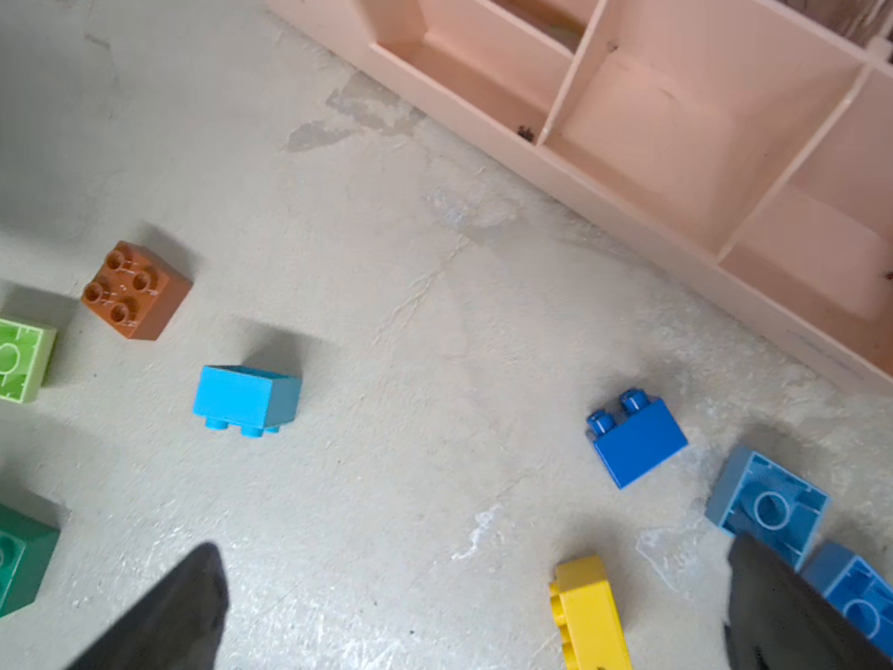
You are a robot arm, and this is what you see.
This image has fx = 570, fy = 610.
does the gripper need to shift left to line up with the light blue brick at [242, 396]
(1) No (2) Yes
(2) Yes
How much distance separates the camera from the light blue brick at [242, 396]?
(1) 19.8 inches (2) 9.2 inches
(2) 9.2 inches
